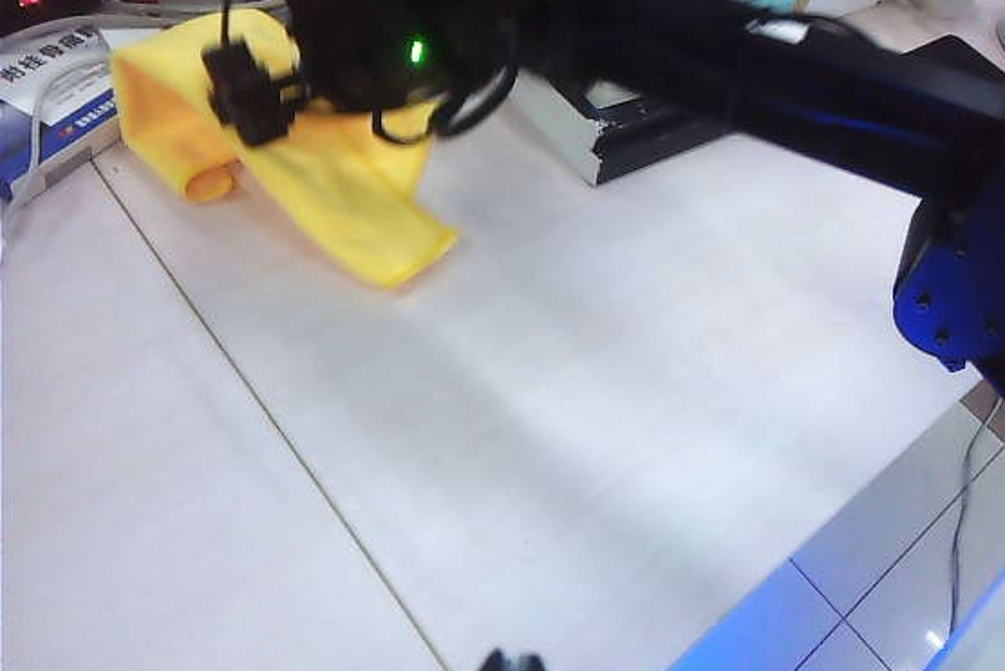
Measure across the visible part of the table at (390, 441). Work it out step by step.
Actual span: about 58.8 cm
Opposite edges: (15, 446), (917, 436)
Span in pixels = sqrt((917 - 15)^2 + (446 - 436)^2) = 902 px
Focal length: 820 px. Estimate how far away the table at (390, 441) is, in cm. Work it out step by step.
Depth = focal length * actual span / span in pixels = 820 * 58.8 / 902 = 53.5 cm
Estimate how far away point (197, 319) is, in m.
0.521
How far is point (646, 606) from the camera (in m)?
0.489
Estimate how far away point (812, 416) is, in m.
0.611
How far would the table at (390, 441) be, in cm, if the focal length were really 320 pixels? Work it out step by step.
Depth = focal length * actual span / span in pixels = 320 * 58.8 / 902 = 20.9 cm
